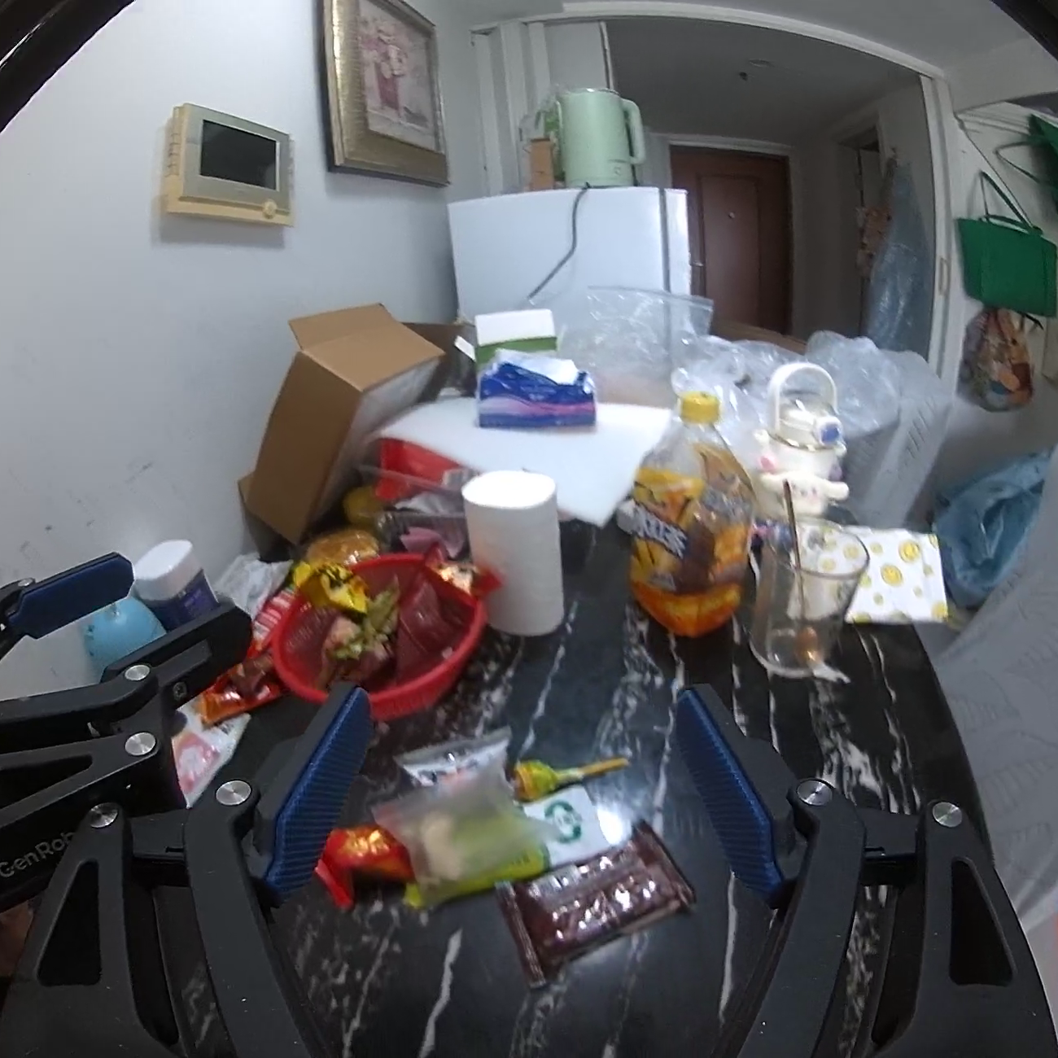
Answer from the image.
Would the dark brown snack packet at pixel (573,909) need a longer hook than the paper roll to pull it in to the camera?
No
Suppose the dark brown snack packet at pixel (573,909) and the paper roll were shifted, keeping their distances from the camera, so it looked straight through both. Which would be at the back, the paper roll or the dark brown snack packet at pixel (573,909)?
The paper roll
